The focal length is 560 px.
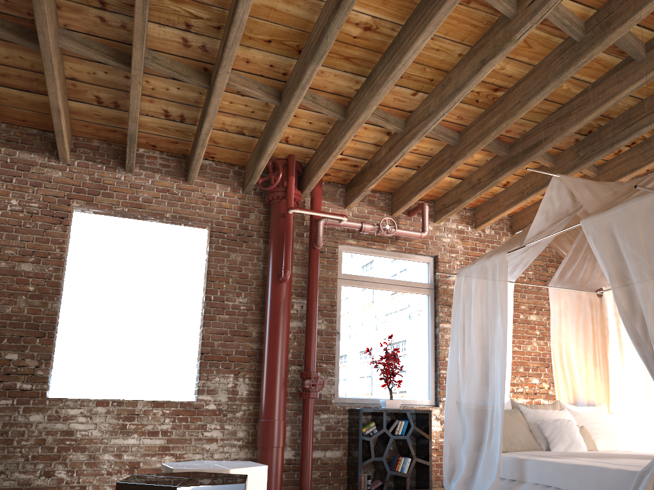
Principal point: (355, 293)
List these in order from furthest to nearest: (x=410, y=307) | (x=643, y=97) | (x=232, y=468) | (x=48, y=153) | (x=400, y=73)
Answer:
(x=410, y=307) > (x=48, y=153) > (x=643, y=97) > (x=400, y=73) > (x=232, y=468)

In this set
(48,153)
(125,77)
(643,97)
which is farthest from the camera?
(48,153)

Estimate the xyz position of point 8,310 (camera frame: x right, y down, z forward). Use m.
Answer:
(-3.05, 0.15, 4.97)

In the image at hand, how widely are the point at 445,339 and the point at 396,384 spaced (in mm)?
985

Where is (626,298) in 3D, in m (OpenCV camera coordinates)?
(1.71, 0.03, 3.54)

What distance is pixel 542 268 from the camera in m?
7.42

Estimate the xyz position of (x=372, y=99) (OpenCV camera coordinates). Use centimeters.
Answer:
(13, -153, 444)

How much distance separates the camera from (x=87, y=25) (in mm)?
4006

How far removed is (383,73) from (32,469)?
4.37 meters

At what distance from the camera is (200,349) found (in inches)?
220

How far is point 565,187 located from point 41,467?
498 cm

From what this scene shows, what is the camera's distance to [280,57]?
434 cm

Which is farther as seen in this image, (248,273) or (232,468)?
(248,273)

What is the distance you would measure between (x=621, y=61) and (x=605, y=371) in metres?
3.05

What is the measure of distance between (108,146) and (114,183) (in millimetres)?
387

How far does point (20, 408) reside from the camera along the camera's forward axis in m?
4.86

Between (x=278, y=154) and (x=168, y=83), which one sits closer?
(x=168, y=83)

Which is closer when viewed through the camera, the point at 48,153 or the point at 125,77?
the point at 125,77

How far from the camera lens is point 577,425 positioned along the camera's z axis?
16.8 feet

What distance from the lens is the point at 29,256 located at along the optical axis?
16.8 feet

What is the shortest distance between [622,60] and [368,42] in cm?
199

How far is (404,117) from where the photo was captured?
16.9ft

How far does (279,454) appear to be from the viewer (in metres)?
5.35
